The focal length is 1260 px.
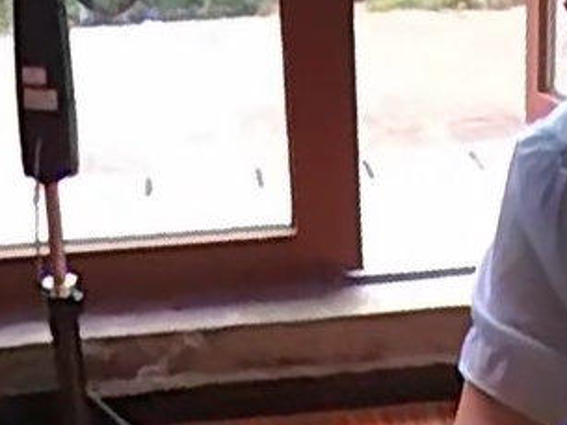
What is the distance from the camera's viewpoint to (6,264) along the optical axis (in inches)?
89.51

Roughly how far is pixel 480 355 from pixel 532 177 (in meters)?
0.148

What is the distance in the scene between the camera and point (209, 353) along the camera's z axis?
7.838 ft

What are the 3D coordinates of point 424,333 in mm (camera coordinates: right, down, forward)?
(273, 233, 2456)

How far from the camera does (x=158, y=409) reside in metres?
2.390

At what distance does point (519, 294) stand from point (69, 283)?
1067 millimetres

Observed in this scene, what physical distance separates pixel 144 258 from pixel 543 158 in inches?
65.64

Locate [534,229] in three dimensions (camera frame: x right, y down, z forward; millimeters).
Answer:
(195, 13, 983)

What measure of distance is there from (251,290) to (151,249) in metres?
0.247

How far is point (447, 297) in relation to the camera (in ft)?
8.377

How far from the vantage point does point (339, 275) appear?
2471 mm

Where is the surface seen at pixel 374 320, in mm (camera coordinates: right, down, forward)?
(178, 210, 2477)

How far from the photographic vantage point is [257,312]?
239.7 centimetres

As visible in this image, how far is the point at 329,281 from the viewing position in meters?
2.482

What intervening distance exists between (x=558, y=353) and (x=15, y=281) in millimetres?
1483

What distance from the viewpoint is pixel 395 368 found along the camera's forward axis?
8.088 feet

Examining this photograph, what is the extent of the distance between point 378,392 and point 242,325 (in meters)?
0.301

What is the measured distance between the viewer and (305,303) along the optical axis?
2456 mm
